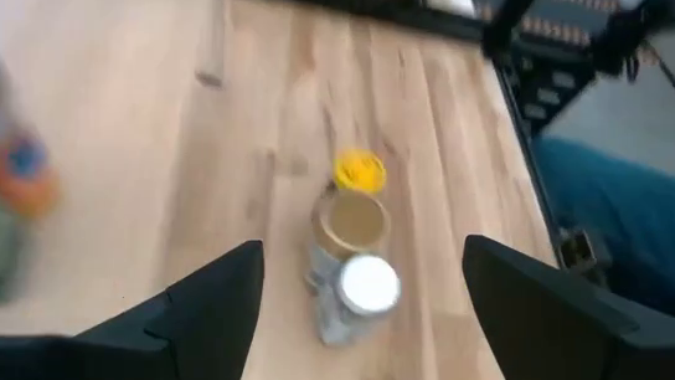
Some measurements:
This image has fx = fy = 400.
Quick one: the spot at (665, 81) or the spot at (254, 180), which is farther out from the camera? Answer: the spot at (665, 81)
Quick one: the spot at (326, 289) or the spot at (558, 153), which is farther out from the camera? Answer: the spot at (558, 153)
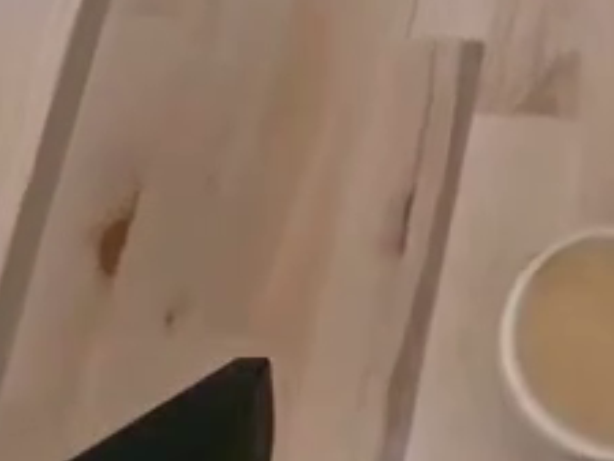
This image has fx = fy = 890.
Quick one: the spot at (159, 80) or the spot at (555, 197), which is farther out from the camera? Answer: the spot at (159, 80)
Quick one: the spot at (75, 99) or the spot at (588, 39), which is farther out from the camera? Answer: the spot at (588, 39)
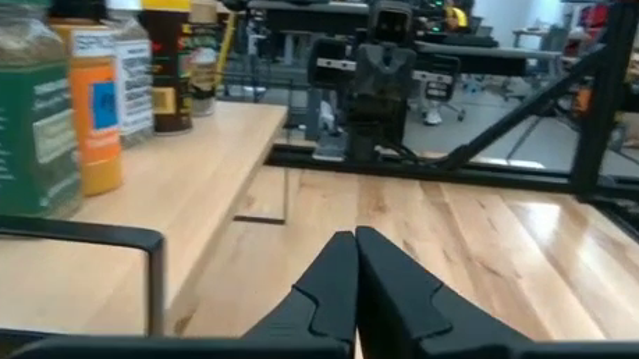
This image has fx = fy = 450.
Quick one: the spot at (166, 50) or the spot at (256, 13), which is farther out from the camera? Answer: the spot at (256, 13)
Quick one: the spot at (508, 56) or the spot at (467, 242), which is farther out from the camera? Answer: the spot at (508, 56)
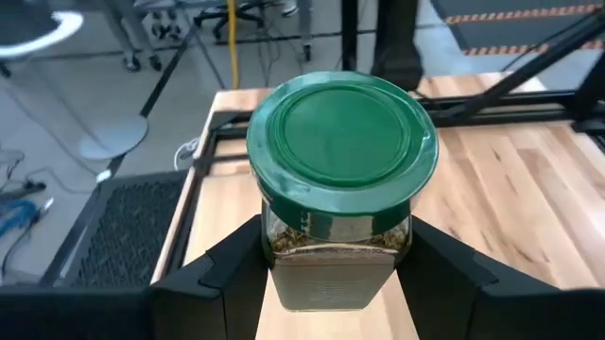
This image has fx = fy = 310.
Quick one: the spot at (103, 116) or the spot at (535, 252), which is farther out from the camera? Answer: the spot at (103, 116)
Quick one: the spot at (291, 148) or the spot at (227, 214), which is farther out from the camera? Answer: the spot at (227, 214)
